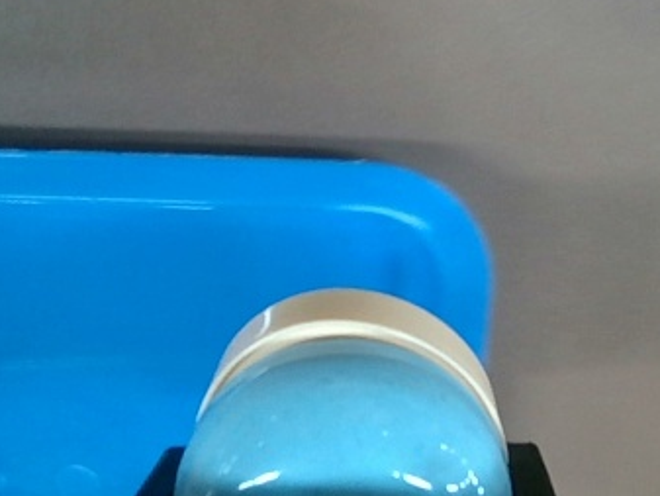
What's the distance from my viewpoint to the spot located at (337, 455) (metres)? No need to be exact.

0.12

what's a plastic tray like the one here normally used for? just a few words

holding or carrying things

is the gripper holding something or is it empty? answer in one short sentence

it's holding a shiny rounded object.

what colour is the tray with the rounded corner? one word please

blue

